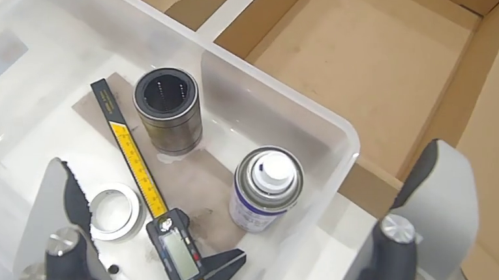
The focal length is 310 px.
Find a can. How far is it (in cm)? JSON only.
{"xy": [271, 175], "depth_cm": 17.7}
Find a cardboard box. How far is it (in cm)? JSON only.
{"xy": [395, 25], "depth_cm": 37.3}
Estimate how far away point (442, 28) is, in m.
0.37
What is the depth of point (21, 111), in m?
0.31
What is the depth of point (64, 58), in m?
0.33
